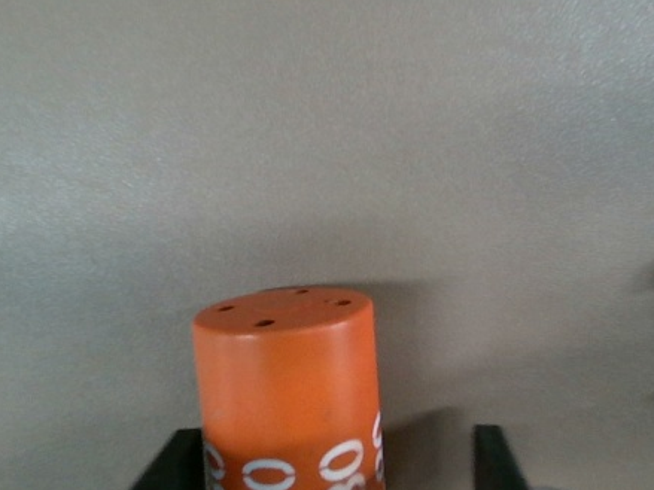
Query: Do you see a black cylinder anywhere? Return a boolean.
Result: false
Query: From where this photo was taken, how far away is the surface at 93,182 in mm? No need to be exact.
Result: 170 millimeters
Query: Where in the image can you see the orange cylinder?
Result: 289,425
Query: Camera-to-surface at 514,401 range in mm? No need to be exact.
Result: 164 millimeters
